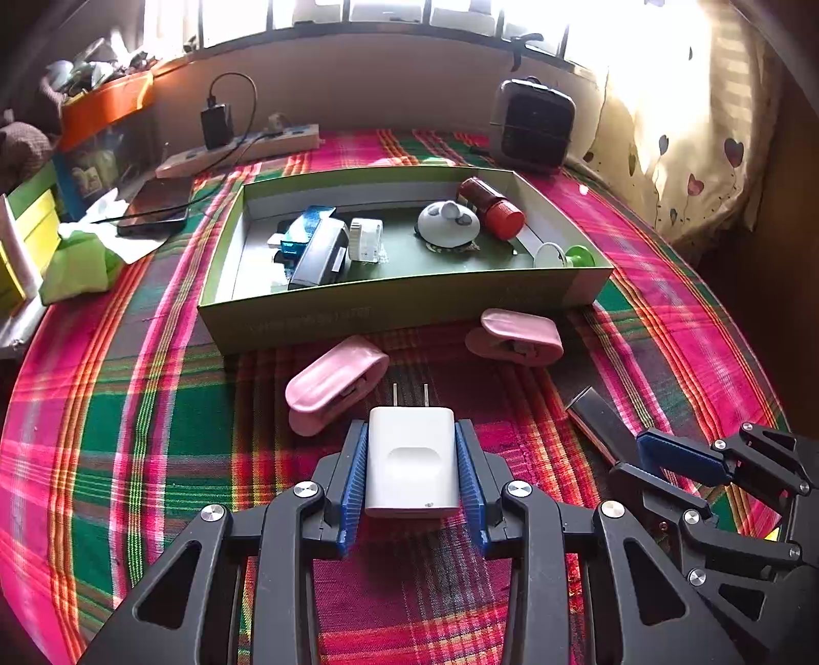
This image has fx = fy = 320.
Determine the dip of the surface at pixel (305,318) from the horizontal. 89 degrees
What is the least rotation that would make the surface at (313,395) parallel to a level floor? 5 degrees
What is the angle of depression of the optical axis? 49 degrees
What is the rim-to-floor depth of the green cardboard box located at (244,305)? 0.034 metres
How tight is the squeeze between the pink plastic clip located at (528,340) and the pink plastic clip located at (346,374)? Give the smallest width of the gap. 0.043 metres
